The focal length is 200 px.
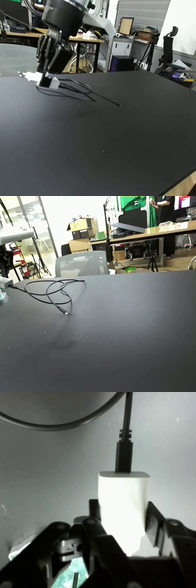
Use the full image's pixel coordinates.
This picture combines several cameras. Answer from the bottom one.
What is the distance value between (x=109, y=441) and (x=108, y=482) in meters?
0.149

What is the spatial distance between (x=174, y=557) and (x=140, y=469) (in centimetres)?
23.0

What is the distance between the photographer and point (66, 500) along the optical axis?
1.153 feet

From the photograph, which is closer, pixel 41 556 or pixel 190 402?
pixel 41 556

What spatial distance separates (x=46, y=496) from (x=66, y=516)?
0.061 meters

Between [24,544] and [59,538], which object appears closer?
[59,538]

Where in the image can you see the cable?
(127, 416)

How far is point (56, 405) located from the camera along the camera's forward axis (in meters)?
0.251

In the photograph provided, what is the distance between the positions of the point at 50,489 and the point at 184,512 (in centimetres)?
24.2

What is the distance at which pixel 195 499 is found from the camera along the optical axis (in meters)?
0.353

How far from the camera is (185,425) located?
272 mm

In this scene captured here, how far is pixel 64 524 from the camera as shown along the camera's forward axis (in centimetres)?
11.9

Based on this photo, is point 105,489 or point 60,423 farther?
point 60,423

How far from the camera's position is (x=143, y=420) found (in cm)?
26.6

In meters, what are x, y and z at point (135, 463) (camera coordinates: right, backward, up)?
(0.056, -0.306, 0.041)

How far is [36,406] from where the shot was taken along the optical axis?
0.251 metres

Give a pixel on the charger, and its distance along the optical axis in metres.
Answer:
(121, 493), 0.151 metres

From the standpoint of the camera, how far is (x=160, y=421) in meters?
0.267

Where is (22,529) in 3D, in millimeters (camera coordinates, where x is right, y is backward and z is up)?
(-155, -399, -80)
